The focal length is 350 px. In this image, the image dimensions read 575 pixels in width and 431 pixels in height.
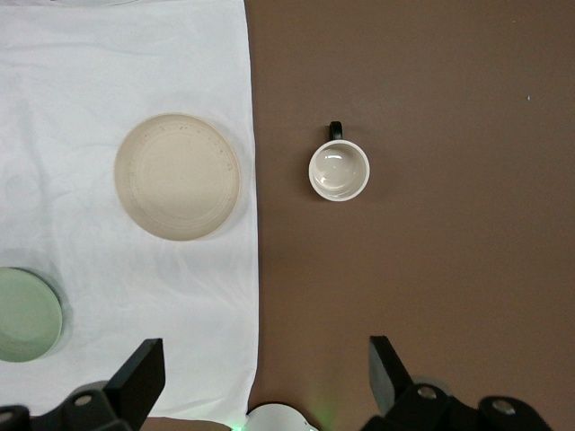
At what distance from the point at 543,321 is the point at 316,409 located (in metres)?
0.477

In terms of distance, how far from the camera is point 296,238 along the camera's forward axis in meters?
0.648

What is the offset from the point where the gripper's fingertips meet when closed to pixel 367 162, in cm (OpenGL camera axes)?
(13.6, 14.6, -39.3)

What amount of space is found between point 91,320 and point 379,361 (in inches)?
28.33

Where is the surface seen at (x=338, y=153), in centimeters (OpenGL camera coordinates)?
(8.4, 10.9, -60.1)

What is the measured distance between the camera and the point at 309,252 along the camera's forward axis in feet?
2.139

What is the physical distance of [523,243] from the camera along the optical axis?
0.633 m

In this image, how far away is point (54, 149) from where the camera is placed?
0.631 m

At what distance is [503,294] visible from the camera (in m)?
0.653

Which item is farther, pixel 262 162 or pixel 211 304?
pixel 211 304

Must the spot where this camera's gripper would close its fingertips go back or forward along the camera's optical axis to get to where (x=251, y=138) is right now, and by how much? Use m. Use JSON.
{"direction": "forward", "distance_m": 0.452}

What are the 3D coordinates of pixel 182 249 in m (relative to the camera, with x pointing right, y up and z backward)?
(-0.201, -0.061, -0.654)

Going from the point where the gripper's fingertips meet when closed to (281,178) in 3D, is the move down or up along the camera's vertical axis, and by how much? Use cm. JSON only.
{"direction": "up", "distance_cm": 13.0}

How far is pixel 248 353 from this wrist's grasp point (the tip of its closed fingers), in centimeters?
57.4

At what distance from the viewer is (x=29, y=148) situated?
0.631 m

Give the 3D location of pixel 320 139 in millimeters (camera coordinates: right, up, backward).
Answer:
(54, 137, -614)

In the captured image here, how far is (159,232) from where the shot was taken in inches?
25.07

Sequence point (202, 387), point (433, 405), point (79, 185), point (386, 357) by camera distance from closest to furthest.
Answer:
point (433, 405)
point (386, 357)
point (79, 185)
point (202, 387)

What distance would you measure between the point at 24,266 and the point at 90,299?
141 mm

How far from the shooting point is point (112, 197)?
642 mm

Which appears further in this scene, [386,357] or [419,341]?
[419,341]

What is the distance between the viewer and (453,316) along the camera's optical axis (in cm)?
66.4

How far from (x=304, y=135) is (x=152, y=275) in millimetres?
390

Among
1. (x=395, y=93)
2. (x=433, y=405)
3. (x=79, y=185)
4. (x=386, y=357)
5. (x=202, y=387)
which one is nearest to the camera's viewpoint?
(x=433, y=405)

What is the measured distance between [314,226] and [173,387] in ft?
1.452

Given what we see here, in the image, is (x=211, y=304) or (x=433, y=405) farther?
(x=211, y=304)

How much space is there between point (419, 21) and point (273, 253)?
47.0 centimetres
